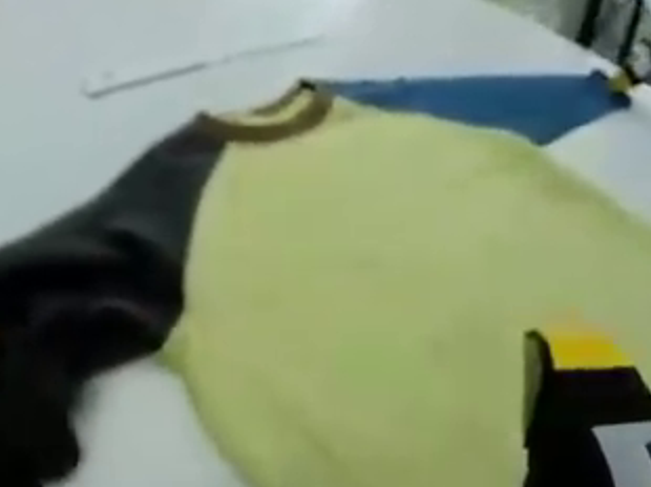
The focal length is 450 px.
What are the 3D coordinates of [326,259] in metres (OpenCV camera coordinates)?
(0.001, 0.010, 0.274)

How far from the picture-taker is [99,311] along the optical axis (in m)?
0.21

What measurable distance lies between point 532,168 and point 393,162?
0.417ft

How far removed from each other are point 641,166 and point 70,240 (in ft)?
1.75

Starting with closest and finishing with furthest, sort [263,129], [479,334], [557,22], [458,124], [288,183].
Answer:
[479,334]
[288,183]
[263,129]
[458,124]
[557,22]

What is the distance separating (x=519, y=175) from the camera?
1.155 feet

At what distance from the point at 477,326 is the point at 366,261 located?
3.15 inches

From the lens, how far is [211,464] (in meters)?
0.19

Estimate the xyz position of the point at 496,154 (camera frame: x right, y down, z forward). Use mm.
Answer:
(151, -71, 364)

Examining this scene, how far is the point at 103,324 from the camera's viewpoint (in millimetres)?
214

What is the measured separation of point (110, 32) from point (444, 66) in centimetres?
43.1

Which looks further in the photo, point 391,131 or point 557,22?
point 557,22

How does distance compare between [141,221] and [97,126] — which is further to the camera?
[97,126]

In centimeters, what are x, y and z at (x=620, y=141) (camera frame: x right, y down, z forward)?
(34.8, -9.4, 42.8)

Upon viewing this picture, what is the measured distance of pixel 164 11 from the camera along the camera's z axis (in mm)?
540

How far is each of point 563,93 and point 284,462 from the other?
1.712 feet

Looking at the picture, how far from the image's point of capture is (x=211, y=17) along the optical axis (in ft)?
1.76

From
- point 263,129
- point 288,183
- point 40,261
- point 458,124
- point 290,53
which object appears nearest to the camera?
point 40,261

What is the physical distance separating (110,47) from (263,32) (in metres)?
0.20

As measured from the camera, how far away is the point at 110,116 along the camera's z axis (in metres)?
0.36

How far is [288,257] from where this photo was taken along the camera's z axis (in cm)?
27.1

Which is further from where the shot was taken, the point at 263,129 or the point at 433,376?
the point at 263,129

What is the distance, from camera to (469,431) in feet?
0.68
